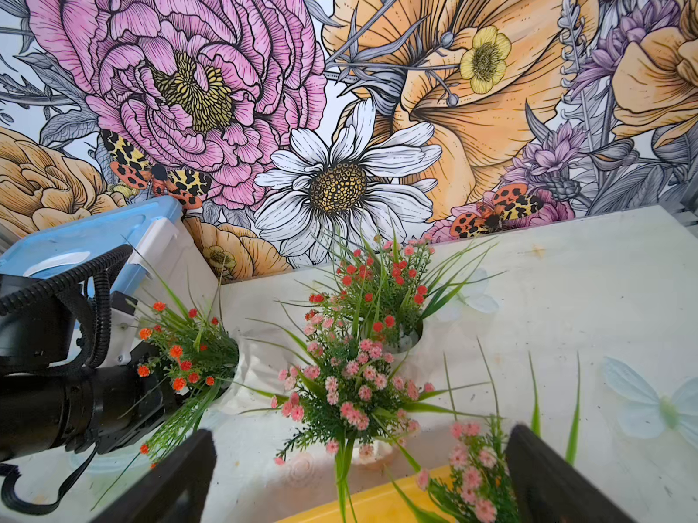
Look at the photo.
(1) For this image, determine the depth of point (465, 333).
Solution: About 15.8 in from the camera.
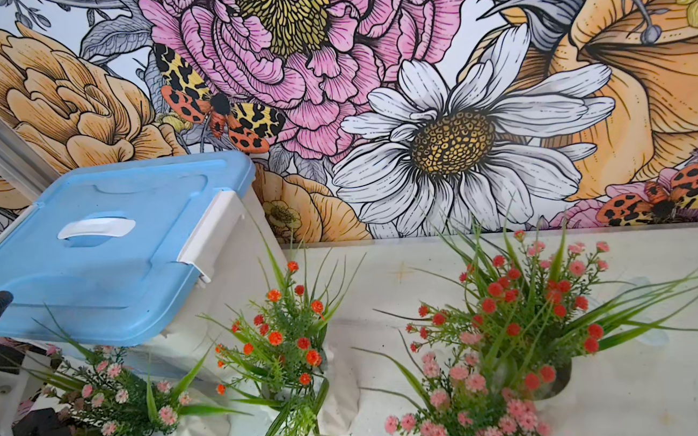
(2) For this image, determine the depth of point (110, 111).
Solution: About 20.5 in from the camera.
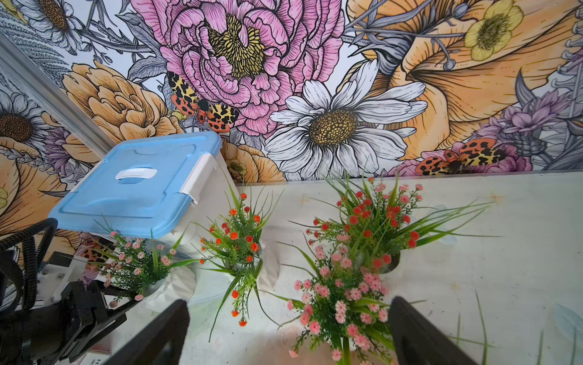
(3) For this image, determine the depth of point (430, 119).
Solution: About 14.8 in from the camera.
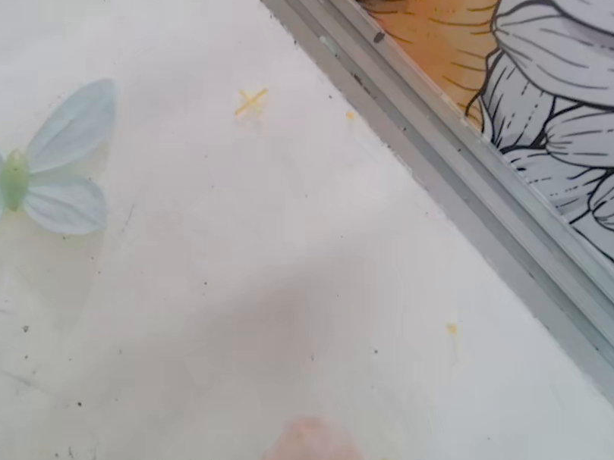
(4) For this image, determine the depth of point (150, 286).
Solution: About 9.0 in from the camera.
